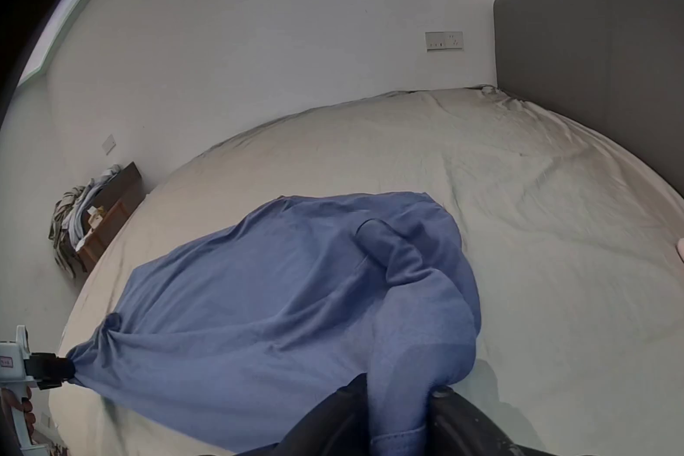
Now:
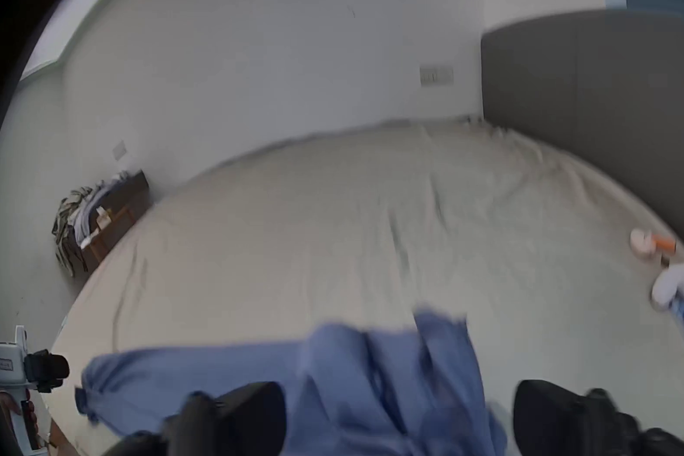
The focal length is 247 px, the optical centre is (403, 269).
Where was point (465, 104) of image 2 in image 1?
[478, 73]
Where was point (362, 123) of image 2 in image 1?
[364, 94]
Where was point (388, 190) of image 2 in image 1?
[390, 174]
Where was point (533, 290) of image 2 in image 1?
[577, 324]
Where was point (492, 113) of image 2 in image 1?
[508, 83]
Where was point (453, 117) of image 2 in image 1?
[464, 87]
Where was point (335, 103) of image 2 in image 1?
[333, 74]
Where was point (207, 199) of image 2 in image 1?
[194, 189]
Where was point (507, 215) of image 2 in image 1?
[541, 210]
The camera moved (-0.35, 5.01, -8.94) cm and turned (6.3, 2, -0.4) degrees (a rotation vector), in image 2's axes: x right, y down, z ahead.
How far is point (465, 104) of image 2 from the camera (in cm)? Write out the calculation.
Same point in image 1: (478, 73)
Lens distortion: too large to triangulate
Depth by eye: about 113.8 cm
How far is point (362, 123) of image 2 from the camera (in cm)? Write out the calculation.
Same point in image 1: (364, 94)
Lens distortion: too large to triangulate
Depth by eye: about 116.0 cm
